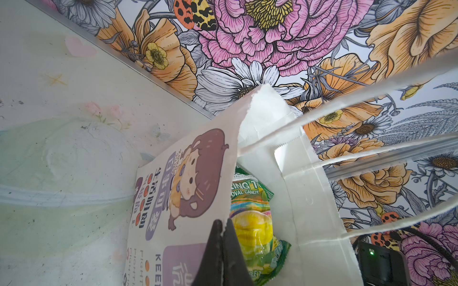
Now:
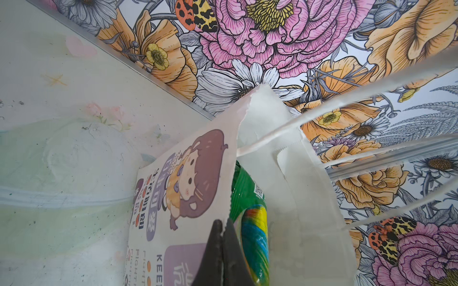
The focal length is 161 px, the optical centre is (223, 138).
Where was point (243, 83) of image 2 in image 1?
[243, 81]
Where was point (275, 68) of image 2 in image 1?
[275, 67]
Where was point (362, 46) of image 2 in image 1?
[363, 42]
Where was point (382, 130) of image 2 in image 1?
[384, 128]
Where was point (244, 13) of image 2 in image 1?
[243, 10]
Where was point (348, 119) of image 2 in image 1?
[350, 118]
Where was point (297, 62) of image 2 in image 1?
[297, 60]
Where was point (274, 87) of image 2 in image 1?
[274, 85]
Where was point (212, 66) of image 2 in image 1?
[211, 64]
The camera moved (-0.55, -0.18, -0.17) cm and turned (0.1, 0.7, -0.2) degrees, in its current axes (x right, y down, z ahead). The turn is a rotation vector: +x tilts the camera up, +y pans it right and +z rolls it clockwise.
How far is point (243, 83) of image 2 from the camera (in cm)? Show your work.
Match in image 1: (243, 81)
Lens distortion: small
Corrected for the turn = (243, 81) rotated by (-0.1, -0.7, 0.2) degrees = (241, 81)
Shift in x = 241 − 243 = -2 px, too small to triangulate
Depth ≈ 44.8 cm
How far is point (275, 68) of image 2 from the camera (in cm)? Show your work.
Match in image 1: (275, 67)
Lens distortion: small, but non-square pixels can throw off triangulation
Depth ≈ 40.9 cm
